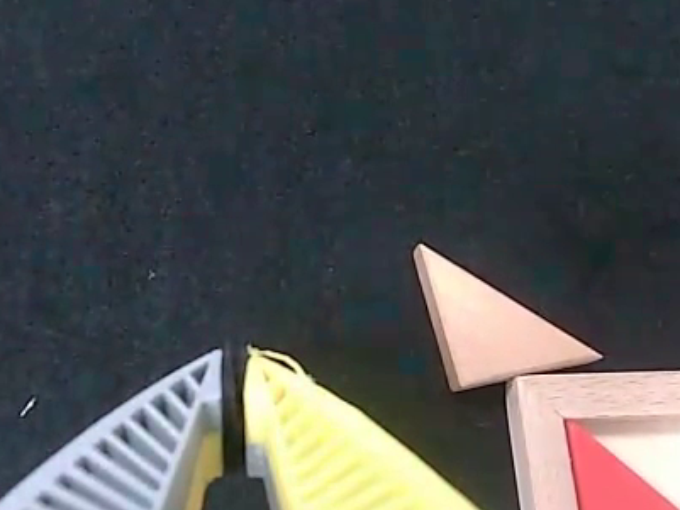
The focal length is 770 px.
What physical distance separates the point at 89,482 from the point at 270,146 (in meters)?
0.113

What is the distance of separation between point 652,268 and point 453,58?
0.073m

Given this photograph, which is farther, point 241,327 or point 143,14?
point 143,14

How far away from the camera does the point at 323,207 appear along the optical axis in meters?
0.190

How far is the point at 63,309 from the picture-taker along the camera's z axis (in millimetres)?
172

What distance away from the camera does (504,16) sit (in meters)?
0.218

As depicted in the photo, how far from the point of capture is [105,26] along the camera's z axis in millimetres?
199

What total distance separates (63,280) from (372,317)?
7.2 cm

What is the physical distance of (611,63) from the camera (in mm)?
217

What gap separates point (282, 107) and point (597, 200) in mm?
83

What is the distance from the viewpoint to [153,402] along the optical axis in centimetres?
11.9

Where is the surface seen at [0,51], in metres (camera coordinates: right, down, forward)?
(-0.087, -0.052, 0.192)

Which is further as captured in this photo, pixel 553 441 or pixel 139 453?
pixel 553 441

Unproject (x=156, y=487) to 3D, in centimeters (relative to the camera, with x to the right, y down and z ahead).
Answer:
(-2.4, 3.0, 9.9)

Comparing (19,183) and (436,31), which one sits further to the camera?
(436,31)

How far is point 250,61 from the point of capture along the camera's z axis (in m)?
0.202

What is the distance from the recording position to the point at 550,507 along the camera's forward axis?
16.8 cm
